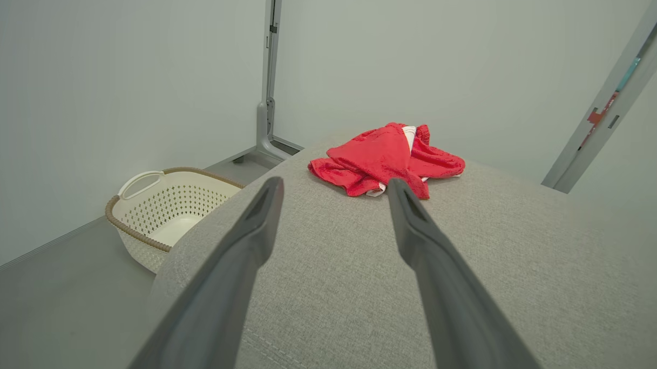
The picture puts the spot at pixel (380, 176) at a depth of 35 cm.
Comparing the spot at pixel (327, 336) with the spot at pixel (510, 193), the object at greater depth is the spot at pixel (510, 193).
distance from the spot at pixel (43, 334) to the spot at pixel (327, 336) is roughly 57 cm
